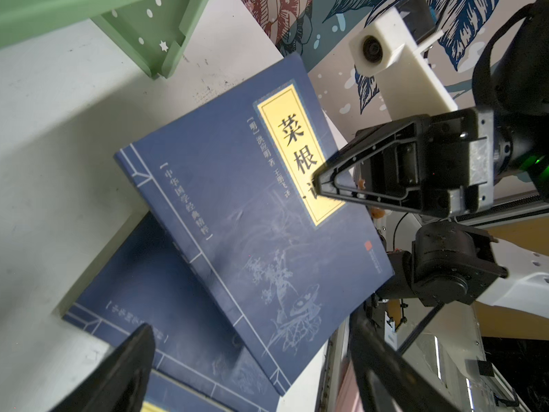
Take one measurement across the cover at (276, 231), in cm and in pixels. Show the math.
Real size ≈ 17.8 cm
Opposite edges: (205, 104), (332, 331)
Size in the image = √((332 − 205)² + (331 − 104)²) = 260 px
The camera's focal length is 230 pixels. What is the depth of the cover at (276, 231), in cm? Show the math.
Distance from the camera = focal length × real size / size in the image = 230 × 17.8 / 260 = 15.7 cm
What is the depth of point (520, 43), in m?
0.168
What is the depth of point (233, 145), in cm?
14.5
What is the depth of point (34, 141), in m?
0.166
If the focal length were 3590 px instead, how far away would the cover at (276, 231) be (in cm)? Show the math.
Distance from the camera = focal length × real size / size in the image = 3590 × 17.8 / 260 = 245.8 cm
